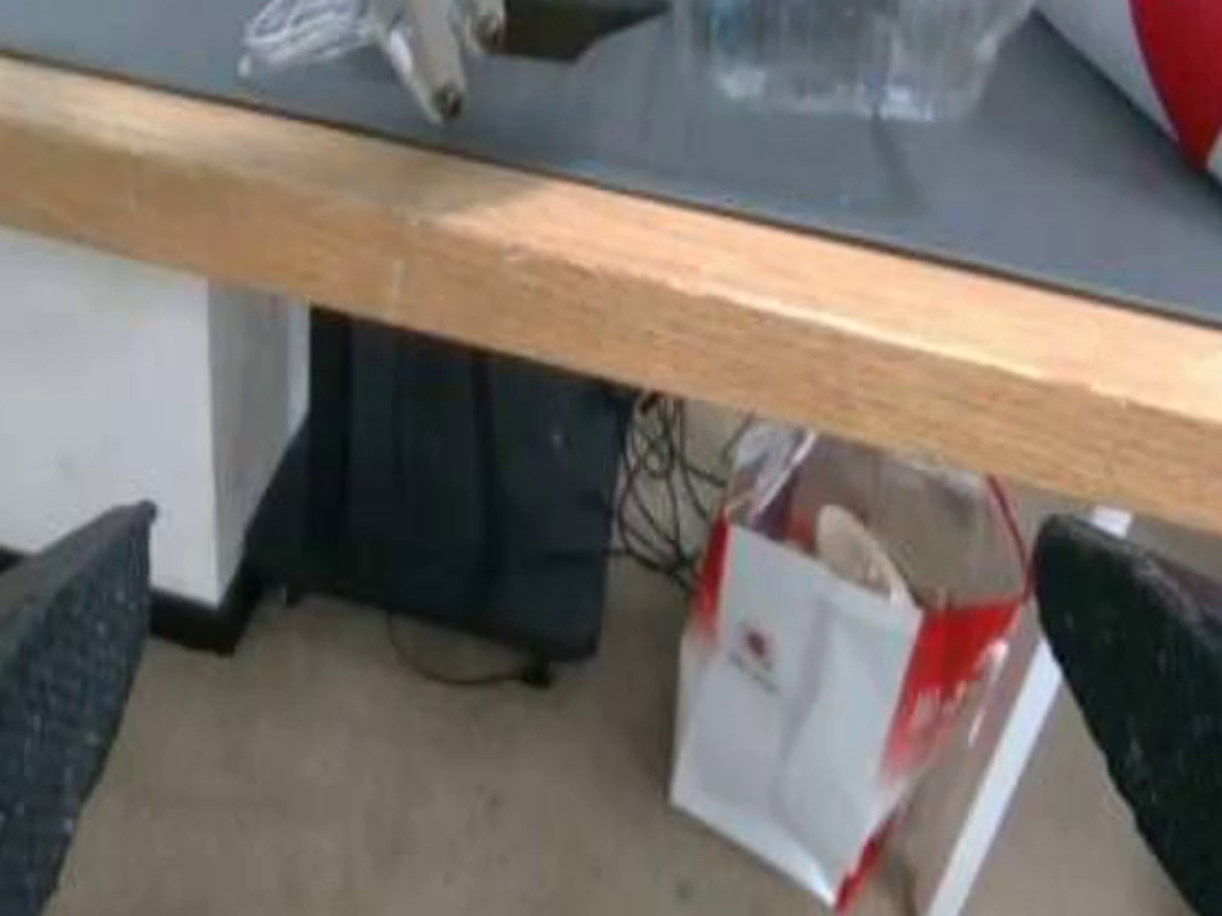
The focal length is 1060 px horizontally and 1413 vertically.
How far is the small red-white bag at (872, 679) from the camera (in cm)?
106.4
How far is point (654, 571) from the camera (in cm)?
151.2
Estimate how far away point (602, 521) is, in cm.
140.3
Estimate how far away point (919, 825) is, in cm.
119.3
